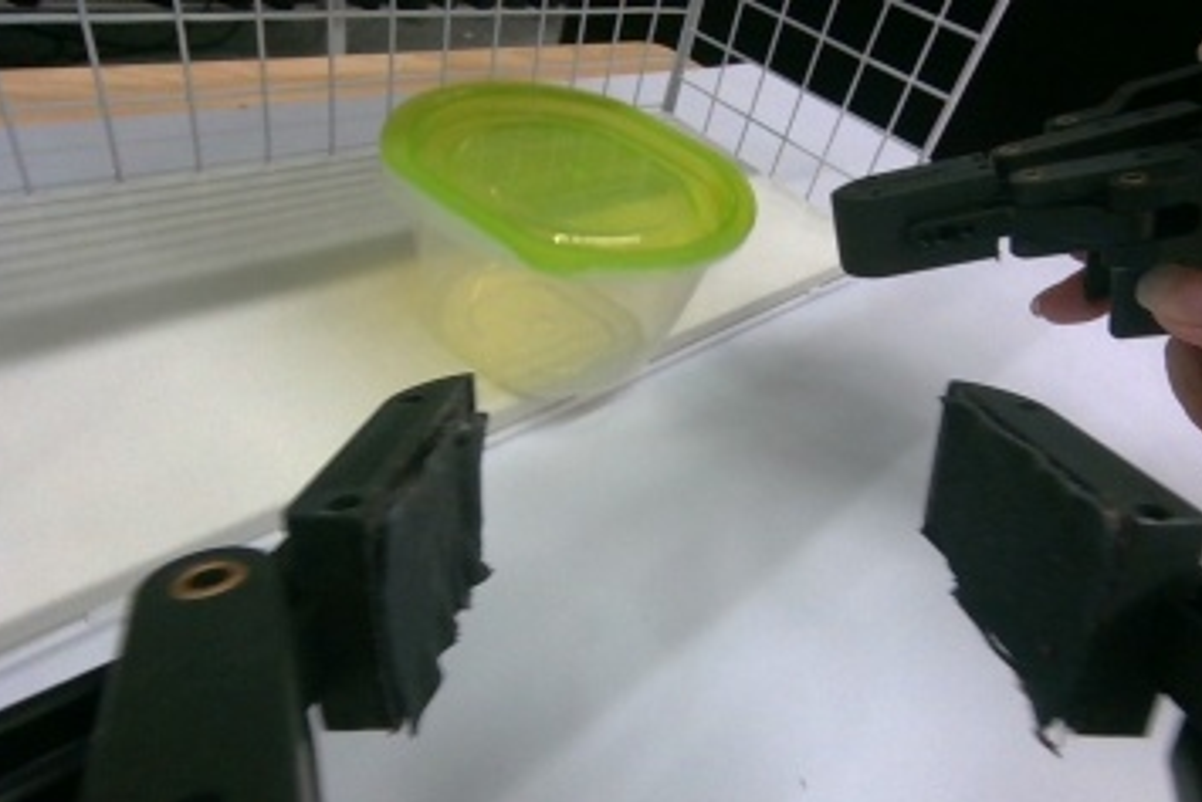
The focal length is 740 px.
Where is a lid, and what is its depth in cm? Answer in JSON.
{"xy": [556, 167], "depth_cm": 22.9}
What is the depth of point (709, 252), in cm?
19.6
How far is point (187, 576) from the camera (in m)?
0.07
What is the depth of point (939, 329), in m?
0.35
